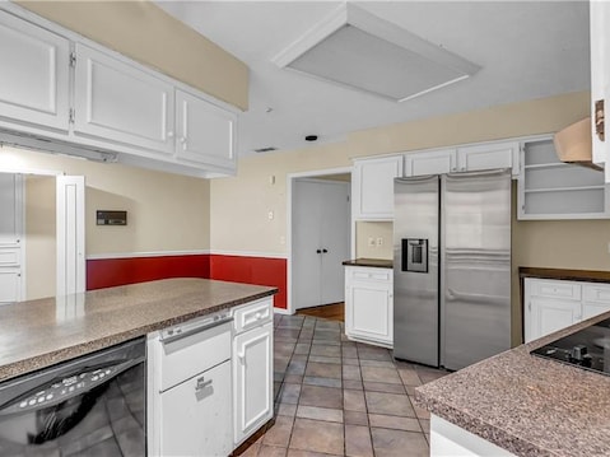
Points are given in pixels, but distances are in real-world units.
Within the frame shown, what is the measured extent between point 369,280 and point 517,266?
136cm

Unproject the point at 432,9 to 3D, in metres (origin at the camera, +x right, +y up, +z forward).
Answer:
(0.66, 1.17, 1.96)

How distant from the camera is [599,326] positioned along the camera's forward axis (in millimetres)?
1379

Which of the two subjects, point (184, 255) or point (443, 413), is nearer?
point (443, 413)

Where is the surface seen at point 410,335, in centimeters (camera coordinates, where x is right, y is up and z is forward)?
(98, -102, 349)

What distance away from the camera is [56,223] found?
3878 mm

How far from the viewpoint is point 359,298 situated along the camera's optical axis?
156 inches

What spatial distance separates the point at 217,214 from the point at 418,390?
5242 millimetres

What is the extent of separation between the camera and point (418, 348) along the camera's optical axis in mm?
3449

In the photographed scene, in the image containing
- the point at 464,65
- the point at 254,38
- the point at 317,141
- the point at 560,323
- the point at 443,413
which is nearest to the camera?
the point at 443,413

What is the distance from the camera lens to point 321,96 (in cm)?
313

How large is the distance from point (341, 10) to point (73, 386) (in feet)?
6.79

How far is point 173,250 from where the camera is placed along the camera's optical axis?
17.4 ft

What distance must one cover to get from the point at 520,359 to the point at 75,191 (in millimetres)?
4468

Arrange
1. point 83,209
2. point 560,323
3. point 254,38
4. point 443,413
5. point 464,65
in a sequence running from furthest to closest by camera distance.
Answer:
point 83,209
point 560,323
point 464,65
point 254,38
point 443,413

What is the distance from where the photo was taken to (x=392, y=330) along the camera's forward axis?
12.1 ft

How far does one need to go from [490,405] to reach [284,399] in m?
2.13

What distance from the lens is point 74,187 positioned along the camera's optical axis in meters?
3.91

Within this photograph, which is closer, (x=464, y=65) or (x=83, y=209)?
(x=464, y=65)

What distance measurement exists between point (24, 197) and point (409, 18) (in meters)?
4.21

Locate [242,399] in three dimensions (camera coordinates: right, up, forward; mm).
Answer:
(-356, -953, 1934)

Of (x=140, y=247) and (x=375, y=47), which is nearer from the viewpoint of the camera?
(x=375, y=47)

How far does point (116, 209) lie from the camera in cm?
457
